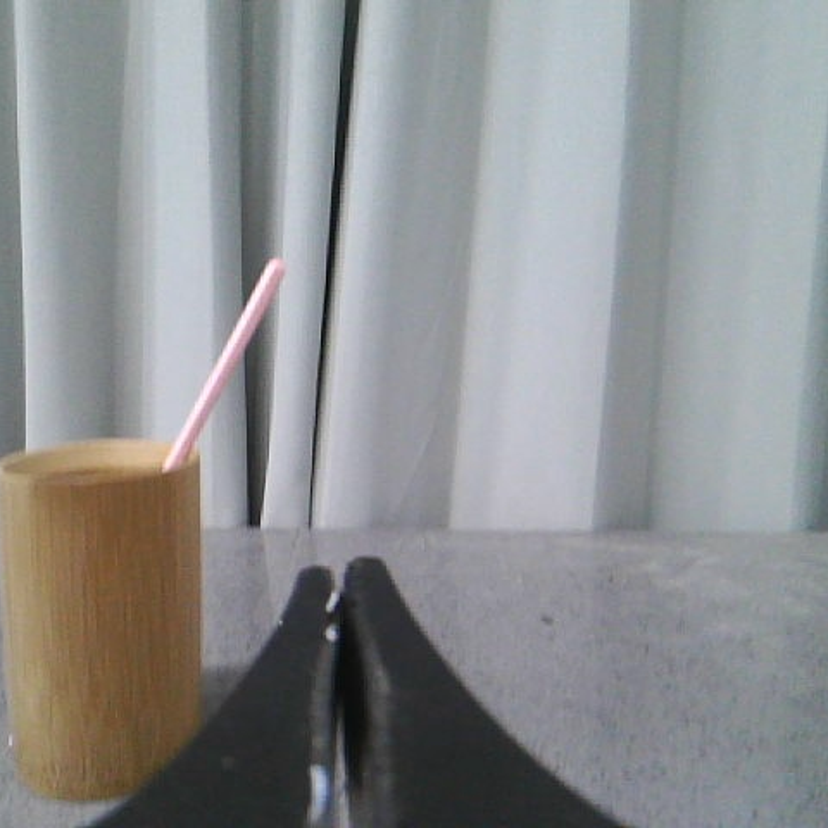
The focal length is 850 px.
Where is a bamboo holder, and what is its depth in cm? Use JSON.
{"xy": [97, 526], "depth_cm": 32.3}
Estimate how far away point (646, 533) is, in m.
0.701
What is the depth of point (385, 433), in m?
0.717
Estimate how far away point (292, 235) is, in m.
0.682
